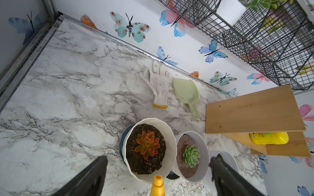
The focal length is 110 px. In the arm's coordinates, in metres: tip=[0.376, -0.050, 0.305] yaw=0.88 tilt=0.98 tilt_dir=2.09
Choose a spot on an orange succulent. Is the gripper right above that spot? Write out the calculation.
Orange succulent: pixel (147, 144)
Going straight down, the gripper lands at: (113, 155)
Gap right in the picture ≈ 0.062 m
Gap up in the picture ≈ 0.024 m
Picture right, in the arm's axes = (cos(yaw), sin(yaw)) = (cos(0.88), sin(0.88)) = (0.637, 0.771)
Picture up, in the arm's axes = (-sin(yaw), cos(yaw)) = (-0.771, 0.637)
Move = gap right × picture right + gap up × picture up = 0.062 × (0.637, 0.771) + 0.024 × (-0.771, 0.637) = (0.021, 0.063) m
New position = tip + move = (0.376, -0.050) + (0.021, 0.063) = (0.397, 0.013) m
Length of the move = √(0.021² + 0.063²) = 0.066 m
Lined up (within 0.02 m)? 0.066 ≥ 0.02, so no
